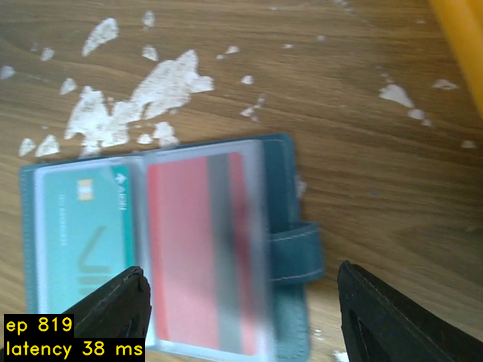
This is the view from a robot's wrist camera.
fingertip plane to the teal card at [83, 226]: 5.6 centimetres.
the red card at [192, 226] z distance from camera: 13.5 centimetres.
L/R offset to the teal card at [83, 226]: Left: 8.3 centimetres.
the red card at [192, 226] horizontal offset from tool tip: Left: 2.3 centimetres.
